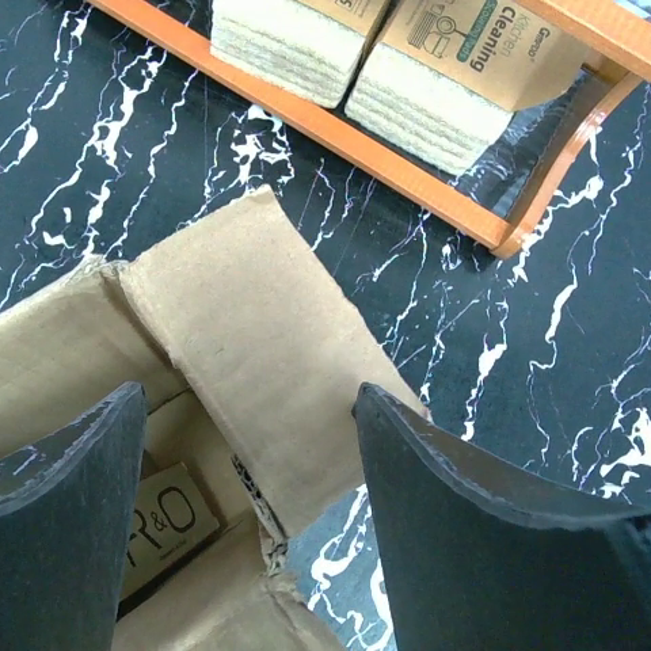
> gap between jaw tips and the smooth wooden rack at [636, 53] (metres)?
About 0.251 m from the smooth wooden rack at [636, 53].
